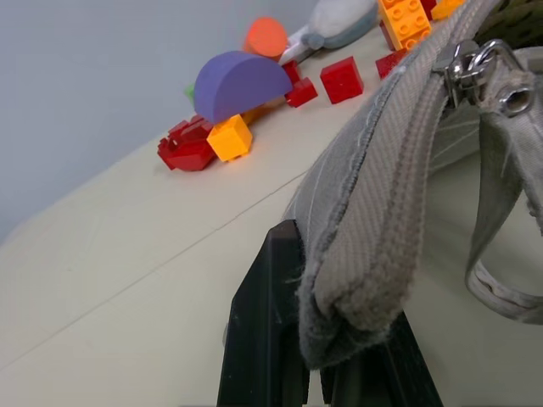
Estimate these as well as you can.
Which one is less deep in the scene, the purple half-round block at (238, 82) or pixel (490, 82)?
pixel (490, 82)

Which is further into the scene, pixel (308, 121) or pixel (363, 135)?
pixel (308, 121)

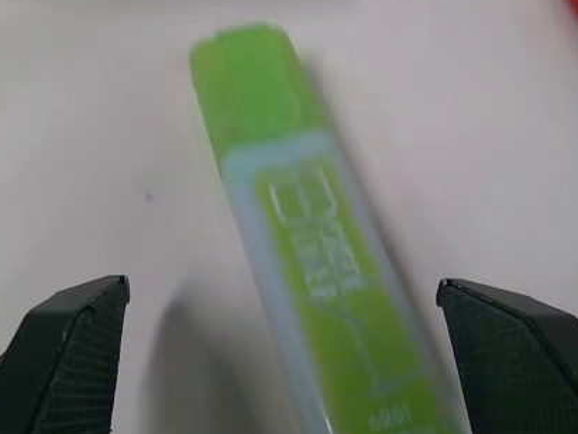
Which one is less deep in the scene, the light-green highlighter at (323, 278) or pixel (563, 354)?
pixel (563, 354)

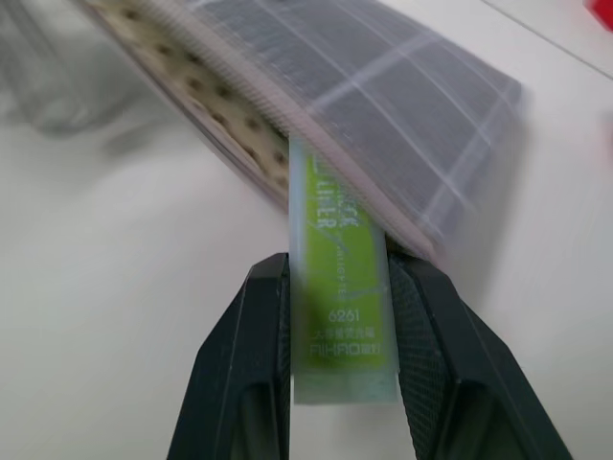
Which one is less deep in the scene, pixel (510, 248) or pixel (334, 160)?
pixel (334, 160)

